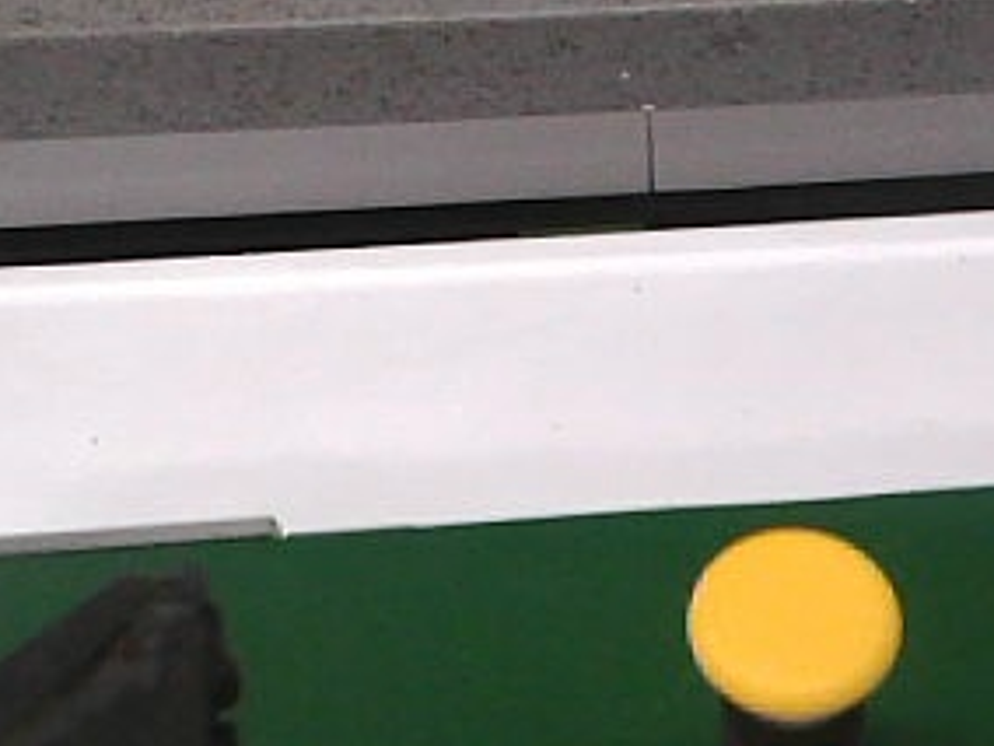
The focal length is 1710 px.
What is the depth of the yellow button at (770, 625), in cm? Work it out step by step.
True size ≈ 4.0 cm
Edge pixels: (687, 625), (901, 625)
Apparent size = 901 - 687 = 214 px
Depth = focal length · true size / apparent size = 1710 · 4.0 / 214 = 32.0 cm
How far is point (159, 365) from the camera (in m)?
0.54
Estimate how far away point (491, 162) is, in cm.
56.4
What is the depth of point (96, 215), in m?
0.57
